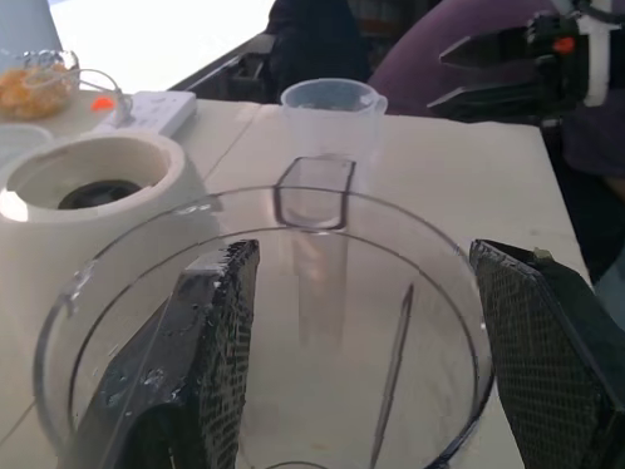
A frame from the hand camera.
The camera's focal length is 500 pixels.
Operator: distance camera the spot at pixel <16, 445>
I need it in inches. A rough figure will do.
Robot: 12 inches
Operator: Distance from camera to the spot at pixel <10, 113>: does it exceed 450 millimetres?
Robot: yes
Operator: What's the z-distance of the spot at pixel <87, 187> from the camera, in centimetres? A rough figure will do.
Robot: 29 centimetres
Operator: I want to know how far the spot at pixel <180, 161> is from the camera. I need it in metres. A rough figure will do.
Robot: 0.28 metres
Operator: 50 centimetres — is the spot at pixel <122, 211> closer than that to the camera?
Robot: yes
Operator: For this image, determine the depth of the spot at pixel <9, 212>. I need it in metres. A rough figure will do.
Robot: 0.24 metres
